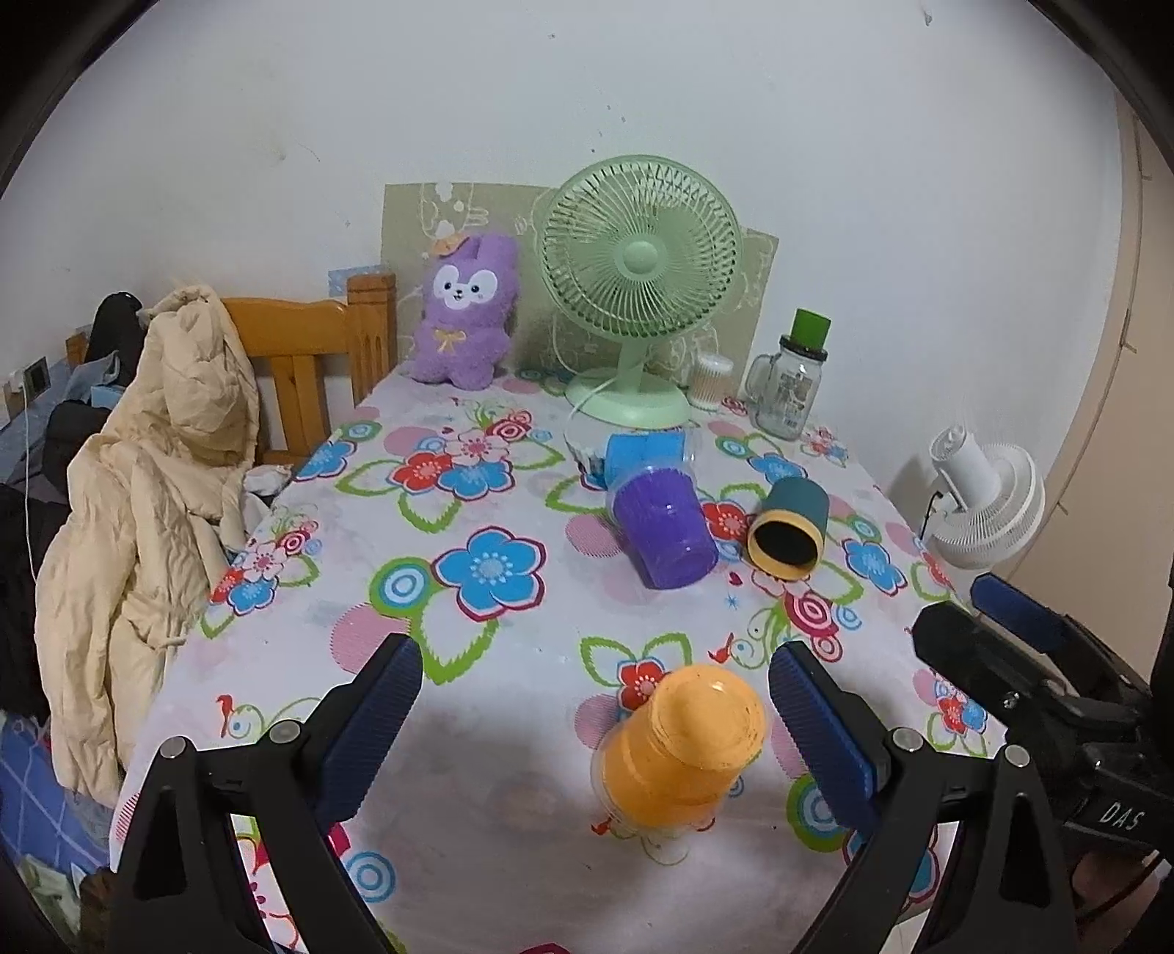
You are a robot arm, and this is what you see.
1. What width must the gripper clear to close on the purple cup located at (654,505) (cm)?
Around 5.9 cm
2. Compare the purple plush toy located at (470,286) with the green desk fan located at (637,240): which one is closer to the camera?
The green desk fan
3. How long is the purple cup located at (654,505) physically (cm)?
Around 9.5 cm
4. Compare the depth of the green lid located at (808,329) and the purple cup located at (654,505); which is closer to the camera?
The purple cup
